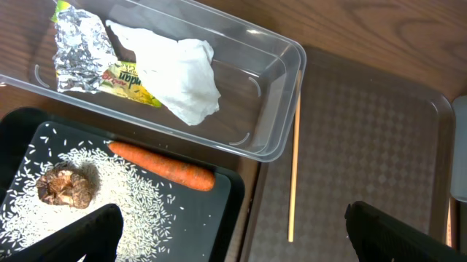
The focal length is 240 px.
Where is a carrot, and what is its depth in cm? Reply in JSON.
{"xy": [188, 175], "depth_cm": 28.4}
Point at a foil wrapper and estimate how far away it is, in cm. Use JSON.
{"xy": [85, 57], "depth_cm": 28.1}
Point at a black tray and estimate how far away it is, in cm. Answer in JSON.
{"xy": [23, 127], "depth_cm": 26.8}
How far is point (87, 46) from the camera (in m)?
0.282
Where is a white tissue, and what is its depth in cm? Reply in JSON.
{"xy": [176, 73], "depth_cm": 29.0}
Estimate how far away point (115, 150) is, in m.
0.284
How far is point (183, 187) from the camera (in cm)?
30.5
